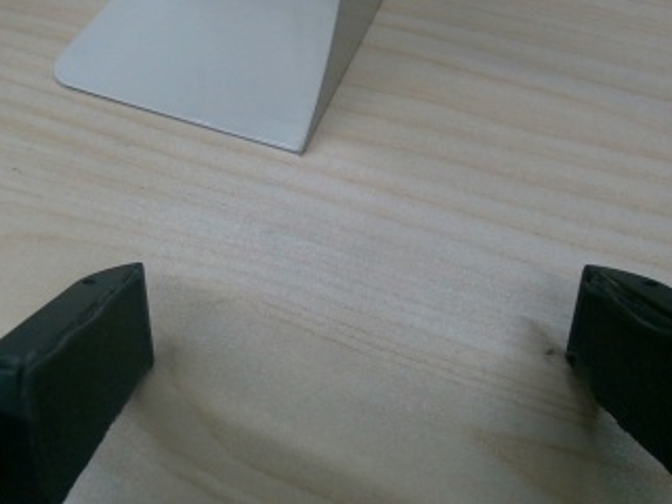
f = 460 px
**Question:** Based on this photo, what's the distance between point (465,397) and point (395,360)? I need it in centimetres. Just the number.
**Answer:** 1.6

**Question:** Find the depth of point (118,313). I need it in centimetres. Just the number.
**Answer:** 7.1

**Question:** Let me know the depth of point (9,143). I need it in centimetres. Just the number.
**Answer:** 12.5

